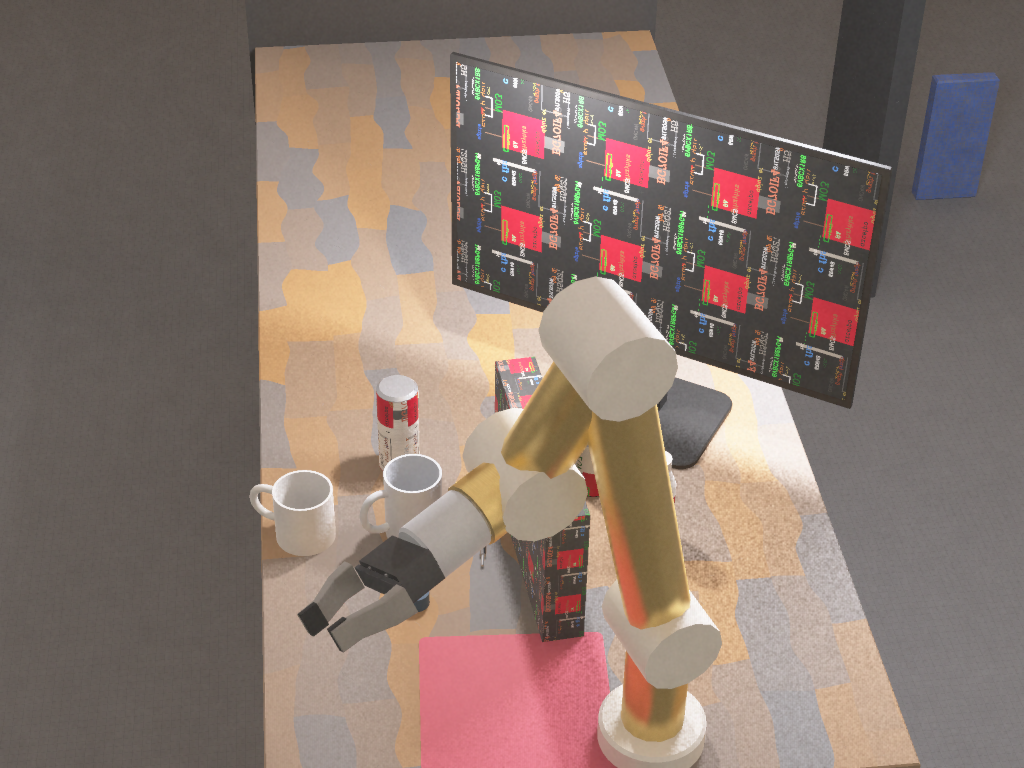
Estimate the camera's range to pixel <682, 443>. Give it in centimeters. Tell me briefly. 239 centimetres from the camera.
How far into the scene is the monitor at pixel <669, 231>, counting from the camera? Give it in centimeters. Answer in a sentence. It's 225 centimetres away.
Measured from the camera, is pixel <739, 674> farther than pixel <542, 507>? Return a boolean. True
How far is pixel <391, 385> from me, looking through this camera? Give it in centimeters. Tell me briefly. Estimated at 228 centimetres.
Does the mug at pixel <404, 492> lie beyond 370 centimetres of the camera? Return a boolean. False
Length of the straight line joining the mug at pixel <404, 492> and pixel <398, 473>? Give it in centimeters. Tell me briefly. Around 7 centimetres, point to point.
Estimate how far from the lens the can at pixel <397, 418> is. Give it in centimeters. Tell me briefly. Somewhere near 228 centimetres.
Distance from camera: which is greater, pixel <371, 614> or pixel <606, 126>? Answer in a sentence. I think pixel <606, 126>.
